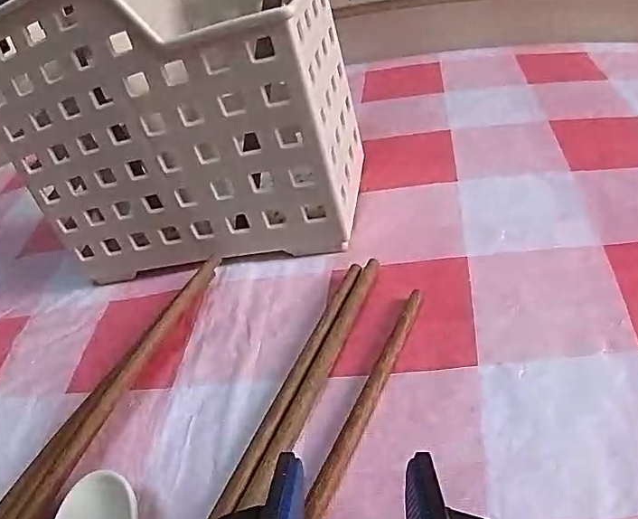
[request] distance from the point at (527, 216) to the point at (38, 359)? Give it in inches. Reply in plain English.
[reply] Close to 9.4 inches.
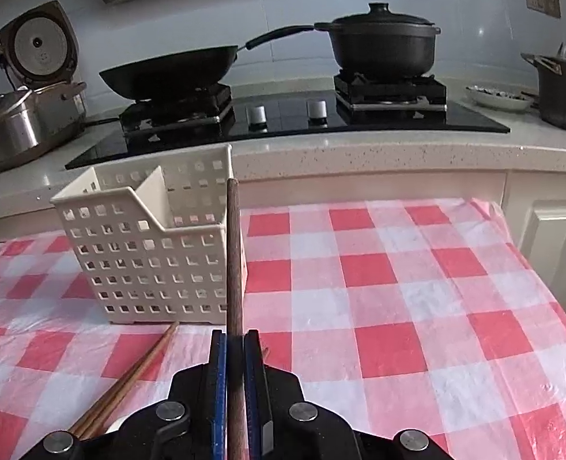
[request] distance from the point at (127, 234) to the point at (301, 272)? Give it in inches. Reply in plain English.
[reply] Close to 7.7 inches.
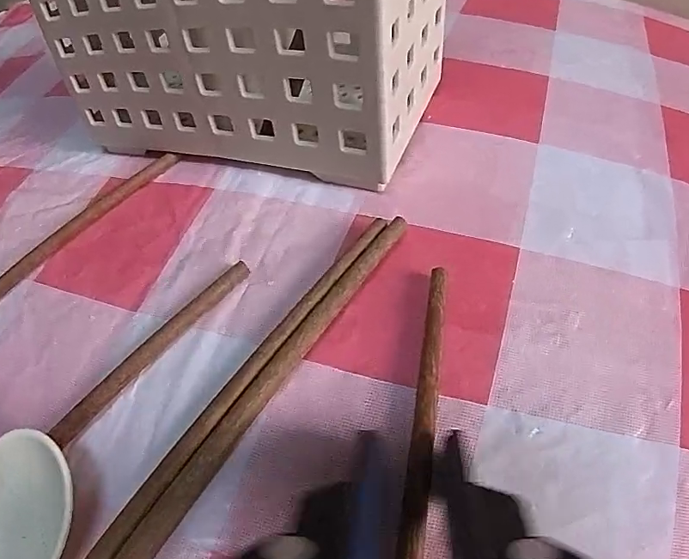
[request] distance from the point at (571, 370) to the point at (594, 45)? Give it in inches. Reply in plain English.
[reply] Close to 8.1 inches.
